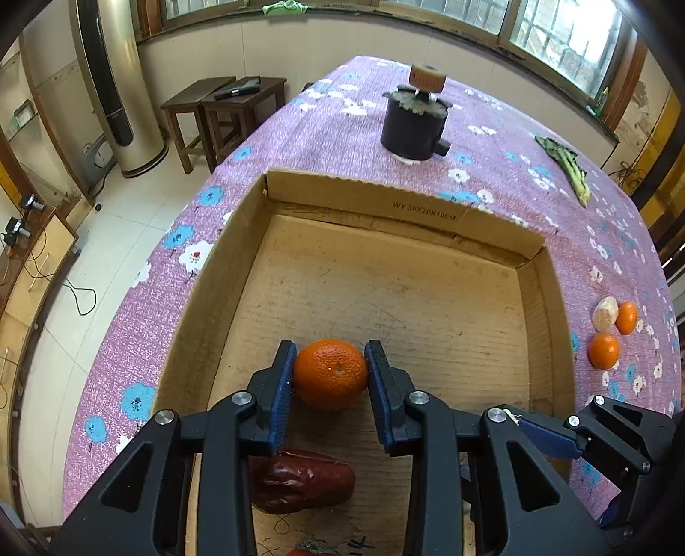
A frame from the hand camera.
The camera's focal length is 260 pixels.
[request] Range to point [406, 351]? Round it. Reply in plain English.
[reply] That's 13 cm.
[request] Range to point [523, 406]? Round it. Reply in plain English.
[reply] That's 12 cm.
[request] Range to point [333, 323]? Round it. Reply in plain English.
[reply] That's 14 cm.
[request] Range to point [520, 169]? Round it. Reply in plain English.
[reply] That's 25 cm.
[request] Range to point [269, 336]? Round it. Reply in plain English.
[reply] That's 13 cm.
